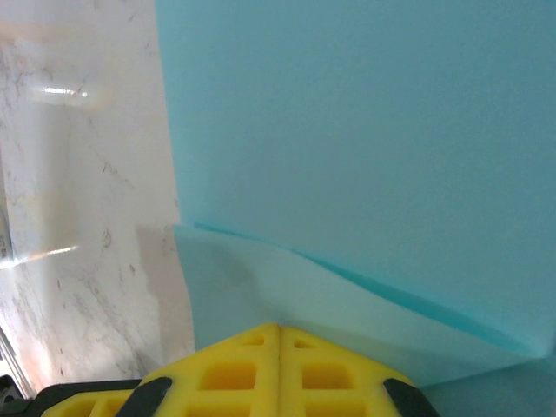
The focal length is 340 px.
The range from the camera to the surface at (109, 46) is 131 millimetres.
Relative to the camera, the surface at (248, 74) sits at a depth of 85 millimetres.
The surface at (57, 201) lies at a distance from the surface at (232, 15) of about 184 millimetres.
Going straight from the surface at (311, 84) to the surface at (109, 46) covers 99 millimetres.
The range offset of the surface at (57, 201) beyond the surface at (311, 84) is 138 millimetres.
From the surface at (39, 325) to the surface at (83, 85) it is 280 millimetres.
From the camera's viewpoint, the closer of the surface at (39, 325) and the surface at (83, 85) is the surface at (83, 85).
